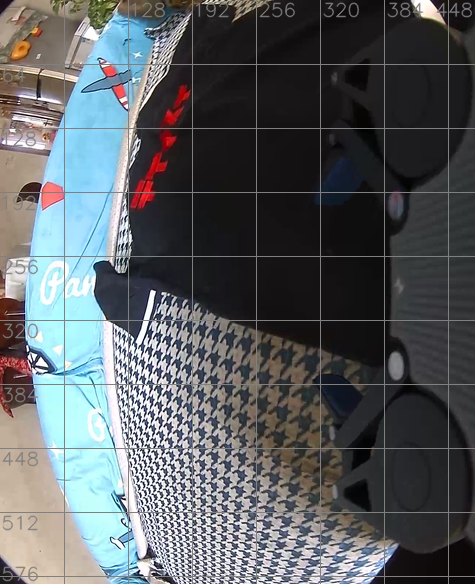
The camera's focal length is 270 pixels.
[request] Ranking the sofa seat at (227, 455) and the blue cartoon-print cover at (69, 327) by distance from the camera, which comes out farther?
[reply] the blue cartoon-print cover
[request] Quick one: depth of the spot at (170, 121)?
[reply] 31.5 cm
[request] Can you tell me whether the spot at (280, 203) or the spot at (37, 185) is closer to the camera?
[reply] the spot at (280, 203)
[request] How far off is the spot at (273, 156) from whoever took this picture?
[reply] 20.6 cm
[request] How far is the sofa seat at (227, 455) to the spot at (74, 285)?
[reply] 40.0 cm
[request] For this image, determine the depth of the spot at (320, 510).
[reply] 16.4 cm
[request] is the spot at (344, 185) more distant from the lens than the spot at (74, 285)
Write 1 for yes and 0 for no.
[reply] 0
